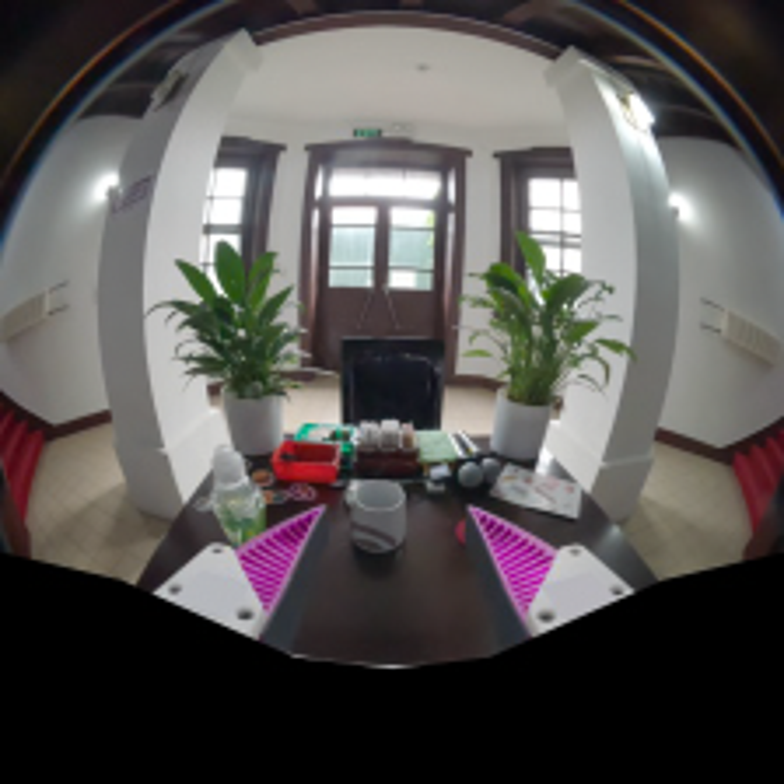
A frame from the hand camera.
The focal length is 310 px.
The width of the white cup seen at (376, 519) is 8 centimeters.
Looking through the camera, the dark tabletop seen at (379, 603) is about 35 centimeters away.
